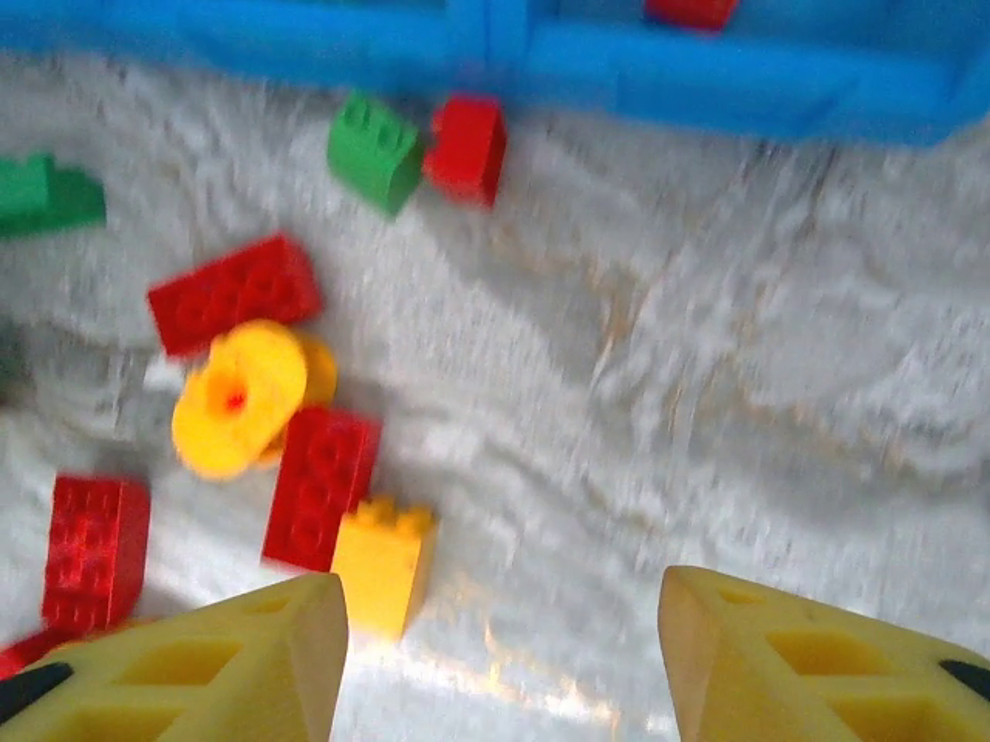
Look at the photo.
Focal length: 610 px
(1) Would swinging the camera left bring the red cube lego near (98, 537) closer to the middle of the image?
(A) yes
(B) no
Solution: (A) yes
(2) To hide the red cube lego near (98, 537), which half of the photo should you cover, the left or right?
(A) right
(B) left
Solution: (B) left
